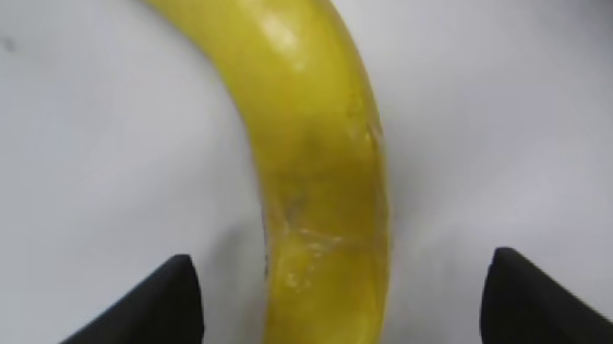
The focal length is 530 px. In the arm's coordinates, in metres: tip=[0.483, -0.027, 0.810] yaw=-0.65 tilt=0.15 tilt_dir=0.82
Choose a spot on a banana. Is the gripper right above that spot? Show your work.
Banana: at (317, 195)
Going straight down, the gripper lands at: (345, 280)
Offset right in the picture ~ -0.007 m
Offset up in the picture ~ 0.021 m
Picture right, in the arm's axes = (cos(yaw), sin(yaw)) = (cos(-0.65), sin(-0.65)) = (0.796, -0.605)
Picture up, in the arm's axes = (-sin(yaw), cos(yaw)) = (0.605, 0.796)
Move = offset right * picture right + offset up * picture up = -0.007 * (0.796, -0.605) + 0.021 * (0.605, 0.796) = (0.007, 0.021) m
Target = tip + move = (0.483, -0.027) + (0.007, 0.021) = (0.490, -0.006) m
Length of the move = sqrt(0.007**2 + 0.021**2) = 0.022 m
Lined up (within 0.02 m)? 0.022 >= 0.02, so no
